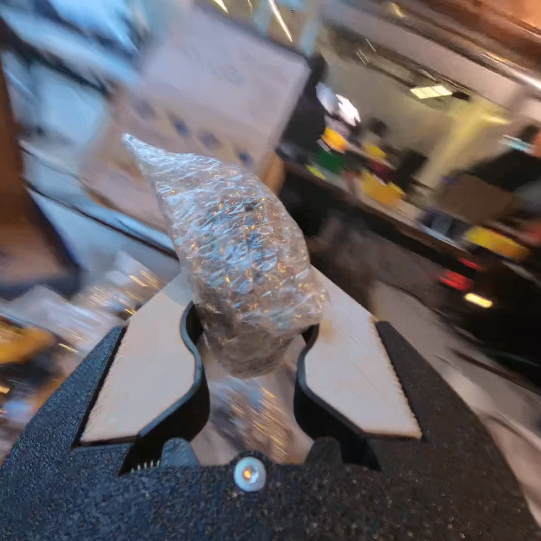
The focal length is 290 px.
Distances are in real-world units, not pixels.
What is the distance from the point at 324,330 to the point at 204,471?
0.05 metres

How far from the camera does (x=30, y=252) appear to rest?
0.44 meters

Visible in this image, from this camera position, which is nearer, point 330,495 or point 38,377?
point 330,495

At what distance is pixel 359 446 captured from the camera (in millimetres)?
61

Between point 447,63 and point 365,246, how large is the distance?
171.04 inches

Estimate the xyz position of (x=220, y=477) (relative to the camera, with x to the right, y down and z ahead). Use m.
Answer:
(-0.009, 0.037, 0.048)

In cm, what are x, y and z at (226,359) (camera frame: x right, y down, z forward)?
(-1.7, 3.4, 10.4)

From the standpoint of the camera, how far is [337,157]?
1.92m

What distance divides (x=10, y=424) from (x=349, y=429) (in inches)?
12.05

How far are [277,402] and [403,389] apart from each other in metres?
0.38

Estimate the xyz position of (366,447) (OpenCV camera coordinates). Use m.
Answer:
(0.021, 0.039, 0.060)

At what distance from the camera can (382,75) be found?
17.556 ft

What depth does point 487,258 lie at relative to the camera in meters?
1.75

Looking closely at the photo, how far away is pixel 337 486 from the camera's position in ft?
0.16

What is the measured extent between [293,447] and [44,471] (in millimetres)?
381

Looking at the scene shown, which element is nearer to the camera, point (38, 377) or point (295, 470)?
point (295, 470)

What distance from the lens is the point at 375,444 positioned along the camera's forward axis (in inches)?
2.34

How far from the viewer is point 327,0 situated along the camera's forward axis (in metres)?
5.33

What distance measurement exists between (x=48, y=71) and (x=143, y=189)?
4935mm

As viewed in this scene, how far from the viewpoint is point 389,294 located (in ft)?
2.30
